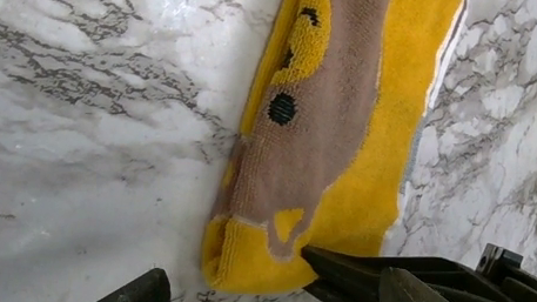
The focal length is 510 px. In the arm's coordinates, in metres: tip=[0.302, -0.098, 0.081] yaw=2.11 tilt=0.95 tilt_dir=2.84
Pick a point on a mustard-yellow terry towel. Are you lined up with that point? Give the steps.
Mustard-yellow terry towel: pixel (368, 15)
Going straight down, the gripper lands at: (145, 227)
Gap right in the picture ~ 0.105 m
Gap up in the picture ~ 0.080 m
Picture right, in the arm's axes = (cos(yaw), sin(yaw)) = (cos(2.11), sin(2.11)) = (-0.513, 0.858)
Picture up, in the arm's axes = (-sin(yaw), cos(yaw)) = (-0.858, -0.513)
Move = gap right * picture right + gap up * picture up = 0.105 * (-0.513, 0.858) + 0.080 * (-0.858, -0.513) = (-0.123, 0.049) m
Target = tip + move = (0.302, -0.098) + (-0.123, 0.049) = (0.179, -0.049) m
Length of the move = sqrt((-0.123)**2 + 0.049**2) = 0.132 m
Lined up (within 0.02 m)? 0.132 >= 0.02, so no
